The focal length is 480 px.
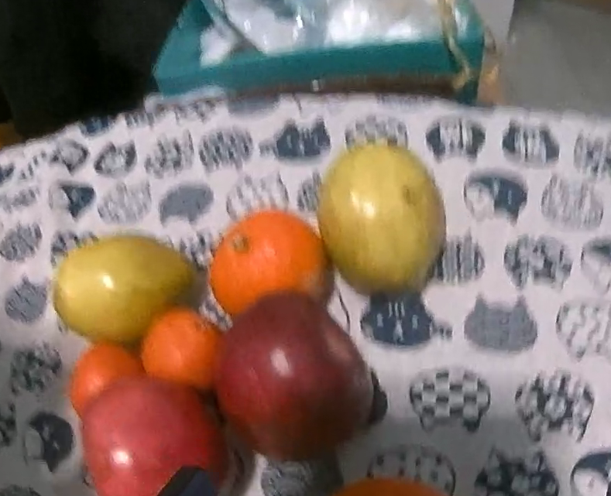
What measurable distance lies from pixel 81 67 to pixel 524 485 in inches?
30.03

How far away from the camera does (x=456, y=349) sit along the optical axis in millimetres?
236

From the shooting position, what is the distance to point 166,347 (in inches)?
8.76

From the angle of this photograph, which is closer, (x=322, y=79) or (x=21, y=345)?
(x=21, y=345)

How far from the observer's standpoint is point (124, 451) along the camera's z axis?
158 millimetres

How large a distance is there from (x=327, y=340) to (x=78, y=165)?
0.289 metres

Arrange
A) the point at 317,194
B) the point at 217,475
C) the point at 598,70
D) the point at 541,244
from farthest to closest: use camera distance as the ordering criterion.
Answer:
1. the point at 598,70
2. the point at 317,194
3. the point at 541,244
4. the point at 217,475

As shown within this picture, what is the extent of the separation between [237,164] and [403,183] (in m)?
0.145

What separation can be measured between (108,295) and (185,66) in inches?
15.94

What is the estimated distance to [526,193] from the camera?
27.9 cm

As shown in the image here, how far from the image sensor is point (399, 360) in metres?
0.238

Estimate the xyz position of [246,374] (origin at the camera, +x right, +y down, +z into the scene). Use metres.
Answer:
(-0.024, 0.048, 0.181)

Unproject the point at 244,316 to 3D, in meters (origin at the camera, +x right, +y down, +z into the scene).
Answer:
(-0.026, 0.028, 0.199)

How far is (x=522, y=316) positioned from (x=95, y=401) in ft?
0.709

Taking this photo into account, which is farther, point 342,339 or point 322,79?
point 322,79

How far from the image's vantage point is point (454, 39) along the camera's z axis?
437mm

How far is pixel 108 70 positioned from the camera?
0.710 m

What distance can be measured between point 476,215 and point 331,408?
0.163 meters

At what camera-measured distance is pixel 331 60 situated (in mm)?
465

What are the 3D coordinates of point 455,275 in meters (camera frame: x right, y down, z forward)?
(0.085, 0.014, 0.264)

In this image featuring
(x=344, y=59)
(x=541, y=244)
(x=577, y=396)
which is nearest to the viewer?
(x=577, y=396)

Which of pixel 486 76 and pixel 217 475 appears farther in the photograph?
pixel 486 76

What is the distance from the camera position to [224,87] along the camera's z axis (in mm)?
493
